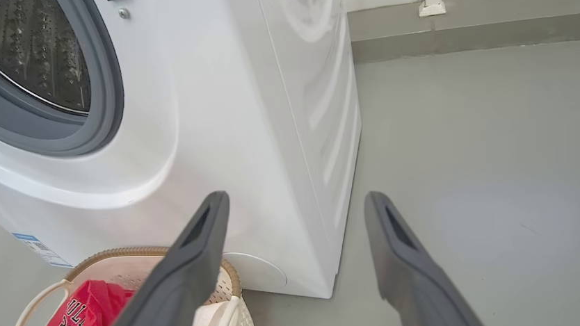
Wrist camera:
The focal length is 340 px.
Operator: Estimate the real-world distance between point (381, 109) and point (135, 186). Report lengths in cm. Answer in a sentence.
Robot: The actual distance between point (381, 109) and point (135, 186) is close to 60.6 cm.
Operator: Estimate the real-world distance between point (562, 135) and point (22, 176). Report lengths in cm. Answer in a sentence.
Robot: The actual distance between point (562, 135) and point (22, 176) is close to 93.3 cm.
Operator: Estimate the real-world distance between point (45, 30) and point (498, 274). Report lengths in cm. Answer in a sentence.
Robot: The actual distance between point (45, 30) and point (498, 274) is close to 79.5 cm.
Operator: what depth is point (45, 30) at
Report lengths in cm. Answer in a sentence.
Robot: In camera coordinates, point (45, 30) has a depth of 53.9 cm.
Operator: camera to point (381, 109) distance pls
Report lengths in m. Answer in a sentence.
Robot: Looking through the camera, point (381, 109) is about 0.848 m away.
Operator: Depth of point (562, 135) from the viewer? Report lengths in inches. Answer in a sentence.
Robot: The camera is separated from point (562, 135) by 25.5 in.
